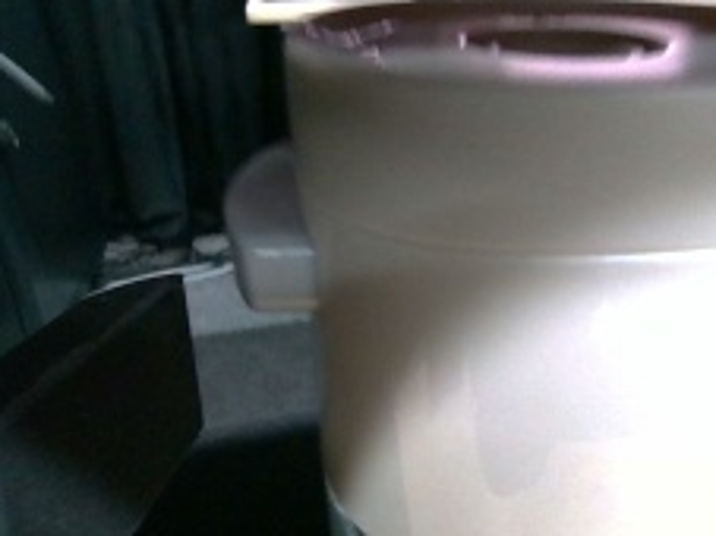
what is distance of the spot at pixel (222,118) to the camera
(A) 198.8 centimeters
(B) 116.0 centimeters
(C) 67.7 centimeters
A
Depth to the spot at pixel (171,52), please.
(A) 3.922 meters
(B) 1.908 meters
B
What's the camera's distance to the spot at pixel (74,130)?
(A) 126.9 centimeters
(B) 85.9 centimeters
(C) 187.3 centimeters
C
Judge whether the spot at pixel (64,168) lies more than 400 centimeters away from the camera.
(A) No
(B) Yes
A
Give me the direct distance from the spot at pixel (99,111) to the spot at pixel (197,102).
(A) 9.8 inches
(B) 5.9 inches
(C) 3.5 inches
A
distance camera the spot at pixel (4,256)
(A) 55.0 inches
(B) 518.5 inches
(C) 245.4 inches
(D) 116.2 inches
A
